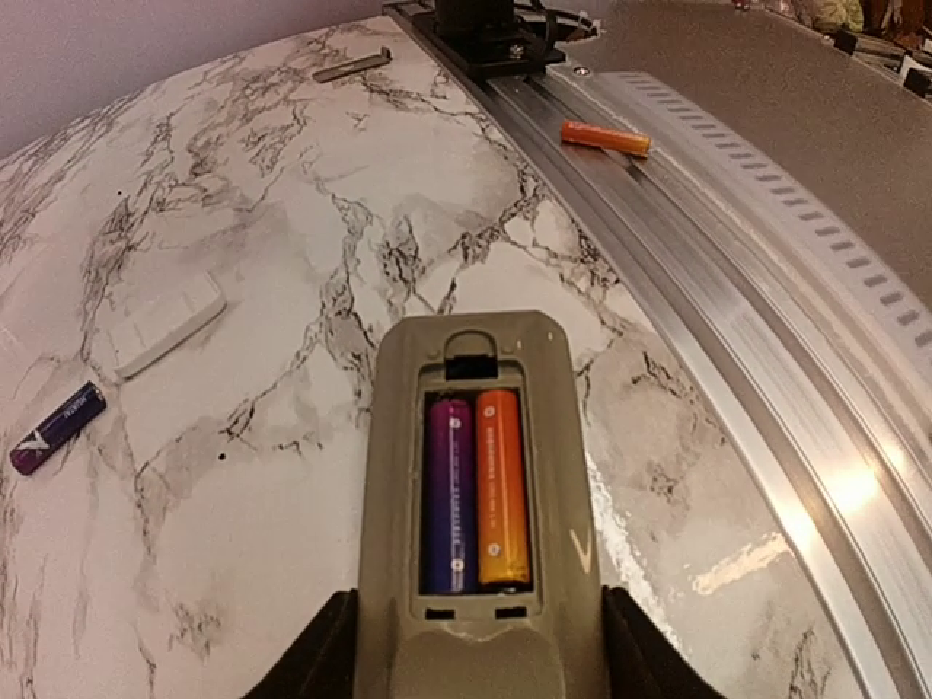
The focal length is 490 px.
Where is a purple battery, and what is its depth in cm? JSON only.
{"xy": [452, 564], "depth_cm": 8.8}
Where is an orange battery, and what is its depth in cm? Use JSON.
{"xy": [503, 506], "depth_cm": 9.3}
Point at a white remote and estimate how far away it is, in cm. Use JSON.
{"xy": [169, 319], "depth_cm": 15.9}
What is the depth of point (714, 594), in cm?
9.6
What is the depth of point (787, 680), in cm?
8.0
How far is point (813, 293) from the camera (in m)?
0.151
